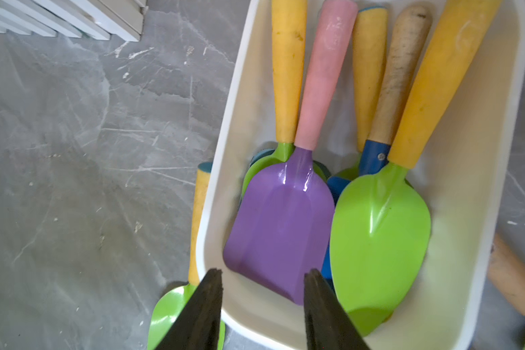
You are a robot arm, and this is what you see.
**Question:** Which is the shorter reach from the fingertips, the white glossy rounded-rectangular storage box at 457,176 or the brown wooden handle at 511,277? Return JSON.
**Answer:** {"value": "white glossy rounded-rectangular storage box"}

